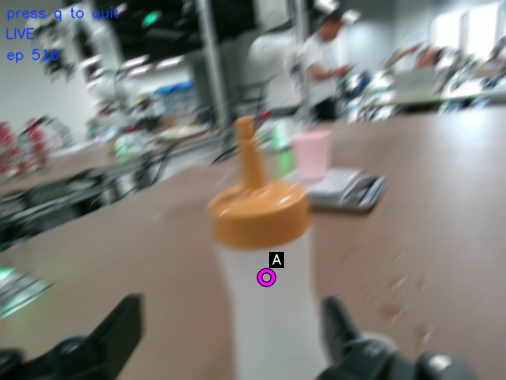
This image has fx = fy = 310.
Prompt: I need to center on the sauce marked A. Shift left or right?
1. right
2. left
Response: 1.

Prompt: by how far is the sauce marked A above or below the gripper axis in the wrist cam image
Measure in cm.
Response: Up: 1.7cm

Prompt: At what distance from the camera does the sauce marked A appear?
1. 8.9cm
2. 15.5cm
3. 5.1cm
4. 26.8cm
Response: 2.

